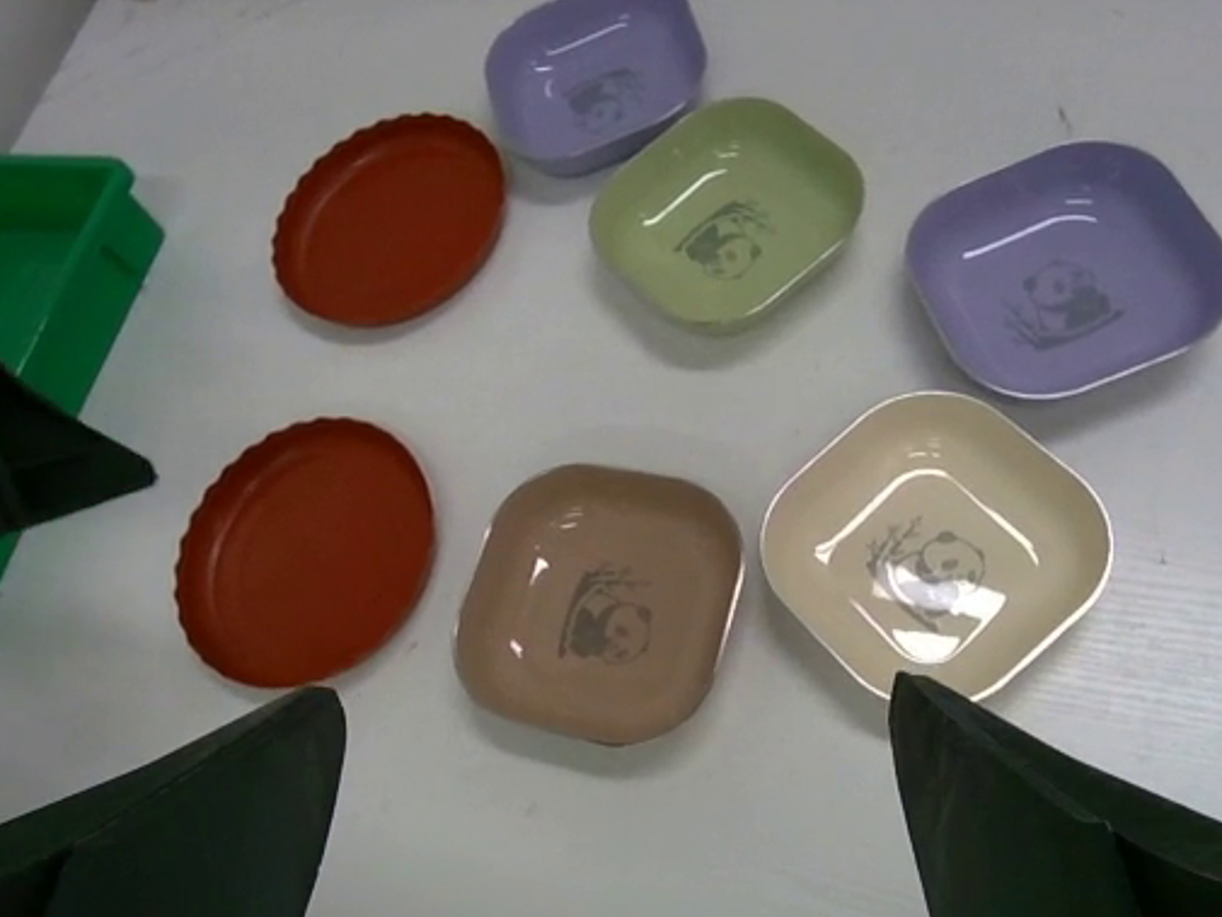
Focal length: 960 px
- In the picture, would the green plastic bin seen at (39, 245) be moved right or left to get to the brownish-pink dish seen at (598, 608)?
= right
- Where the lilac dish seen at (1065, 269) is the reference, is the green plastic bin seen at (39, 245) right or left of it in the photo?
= left
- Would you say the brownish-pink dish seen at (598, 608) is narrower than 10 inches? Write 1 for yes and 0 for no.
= 1
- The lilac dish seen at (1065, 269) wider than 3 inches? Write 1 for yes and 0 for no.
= 1
